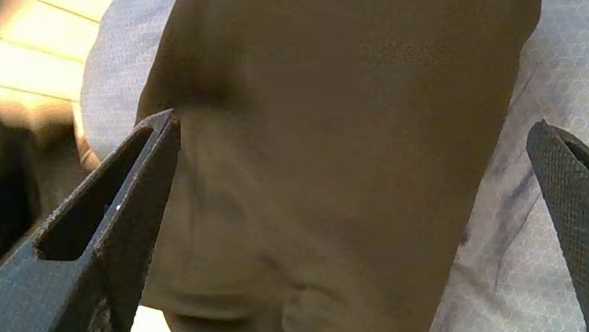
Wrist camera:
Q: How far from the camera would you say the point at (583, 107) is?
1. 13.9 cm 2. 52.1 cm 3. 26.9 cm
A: 3
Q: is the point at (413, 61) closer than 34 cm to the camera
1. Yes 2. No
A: 1
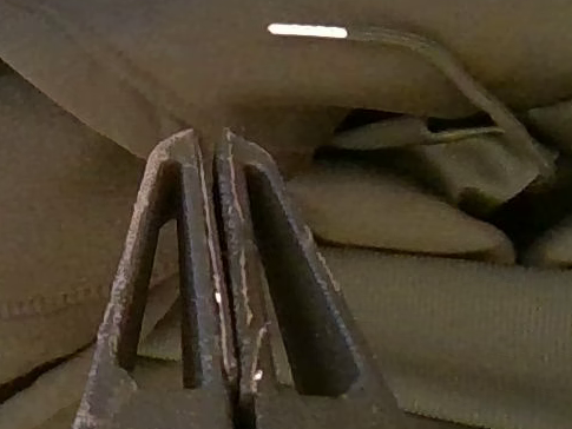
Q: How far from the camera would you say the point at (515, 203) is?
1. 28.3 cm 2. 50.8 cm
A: 1
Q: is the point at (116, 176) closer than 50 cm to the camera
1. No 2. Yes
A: 2
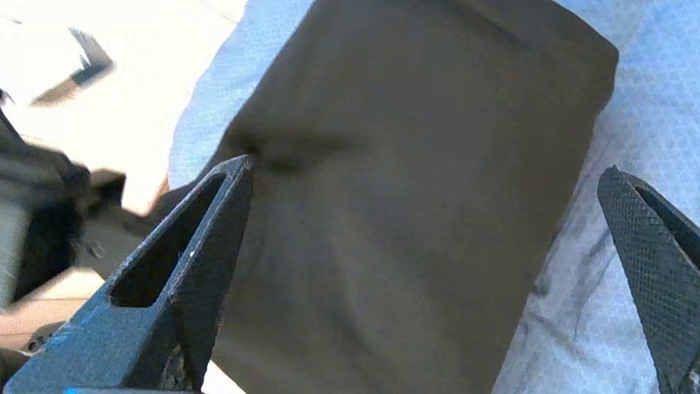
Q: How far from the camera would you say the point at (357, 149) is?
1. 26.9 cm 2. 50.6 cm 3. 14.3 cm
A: 1
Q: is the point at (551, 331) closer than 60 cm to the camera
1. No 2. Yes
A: 2
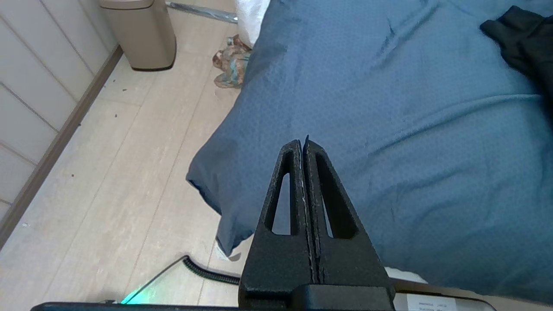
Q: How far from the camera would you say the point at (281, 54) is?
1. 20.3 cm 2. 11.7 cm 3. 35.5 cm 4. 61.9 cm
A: 3
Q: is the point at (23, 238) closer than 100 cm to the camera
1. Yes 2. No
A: 1
